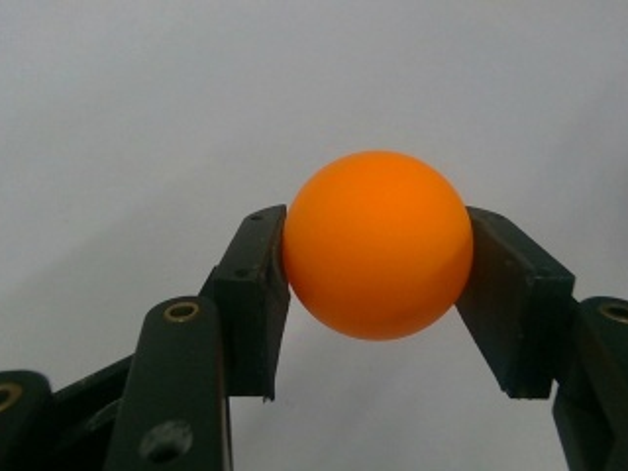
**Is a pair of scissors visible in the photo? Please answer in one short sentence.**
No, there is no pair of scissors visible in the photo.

**need distance the surface at (554, 140) to the surface at (523, 110)
Report lengths in millimetres.**
About 25 mm

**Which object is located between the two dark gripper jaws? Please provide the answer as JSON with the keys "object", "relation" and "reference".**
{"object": "orange ball", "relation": "between", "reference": "gripper jaws"}

**How far is the surface at (471, 305) away from the orange ball at pixel (377, 242), in millimetres?**
About 31 mm

**Verify: the orange ball at pixel (377, 242) has smaller depth from the camera than the surface at (523, 110). True or false?**
True

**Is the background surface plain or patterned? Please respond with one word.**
Plain

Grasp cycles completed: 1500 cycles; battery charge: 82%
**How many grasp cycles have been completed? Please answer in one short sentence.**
A total of 1500 grasp cycles have been completed.

